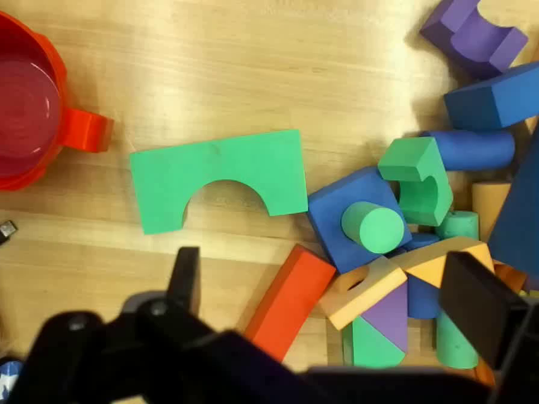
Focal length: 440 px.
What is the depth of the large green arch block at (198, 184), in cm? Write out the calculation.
Actual span ≈ 15.1 cm
Opposite edges: (135, 194), (303, 169)
Span in pixels = √((303 - 135)² + (194 - 169)²) = 170 px
Distance from the camera = focal length · actual span / span in pixels = 440 · 15.1 / 170 = 39.1 cm
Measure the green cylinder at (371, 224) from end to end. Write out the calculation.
Actual span ≈ 5.6 cm
Opposite edges: (347, 208), (399, 242)
Span in pixels = √((399 - 347)² + (242 - 208)²) = 62 px
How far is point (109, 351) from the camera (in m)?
0.107
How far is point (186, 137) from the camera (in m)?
0.423
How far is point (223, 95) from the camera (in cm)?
41.8
